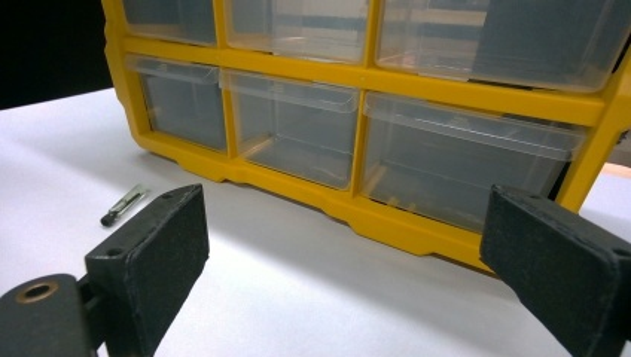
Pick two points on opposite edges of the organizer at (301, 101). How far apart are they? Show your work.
Real size ~ 38.4 cm
Edges: (133, 135), (619, 135)
Size in the image = 619 - 133 = 486 px
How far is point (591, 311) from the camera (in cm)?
6.4
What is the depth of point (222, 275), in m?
0.206
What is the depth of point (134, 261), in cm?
6.2
